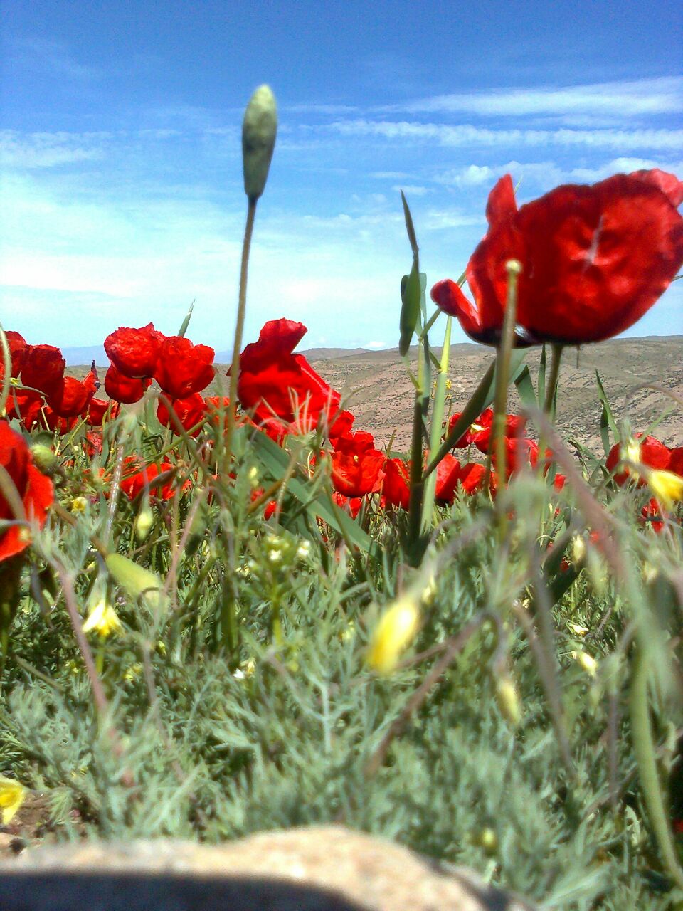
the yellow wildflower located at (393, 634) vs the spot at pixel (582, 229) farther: the spot at pixel (582, 229)
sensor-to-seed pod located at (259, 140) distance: 0.33 metres
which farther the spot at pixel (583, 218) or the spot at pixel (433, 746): the spot at pixel (583, 218)
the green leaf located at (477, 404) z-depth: 0.38 metres
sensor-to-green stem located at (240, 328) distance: 0.35 metres
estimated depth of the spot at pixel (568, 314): 0.35 metres
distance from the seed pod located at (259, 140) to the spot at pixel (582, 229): 0.10 metres
